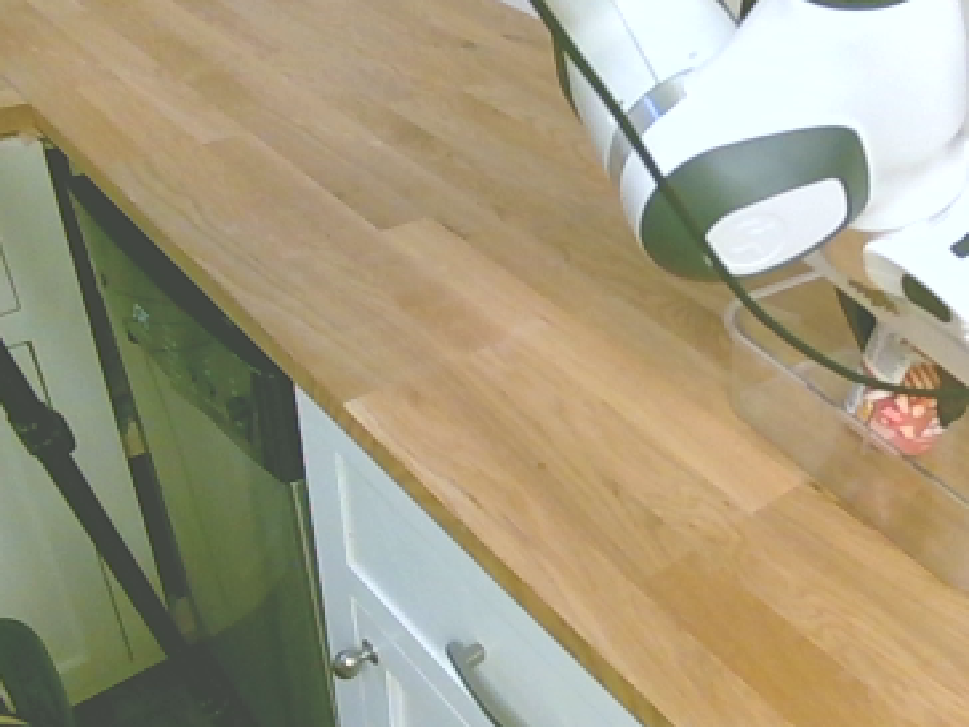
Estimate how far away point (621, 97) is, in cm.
49.5
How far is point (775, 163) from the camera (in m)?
0.452
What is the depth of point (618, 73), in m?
0.501
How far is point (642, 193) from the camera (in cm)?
47.3
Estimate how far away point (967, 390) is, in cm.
65.6
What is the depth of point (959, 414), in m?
0.686
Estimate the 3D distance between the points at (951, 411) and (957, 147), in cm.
21.4
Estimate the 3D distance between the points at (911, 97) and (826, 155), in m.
0.046
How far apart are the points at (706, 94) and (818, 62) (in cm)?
5.2
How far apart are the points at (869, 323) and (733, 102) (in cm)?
27.7
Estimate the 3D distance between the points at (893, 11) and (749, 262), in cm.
12.2
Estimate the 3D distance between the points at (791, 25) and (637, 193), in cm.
9.8
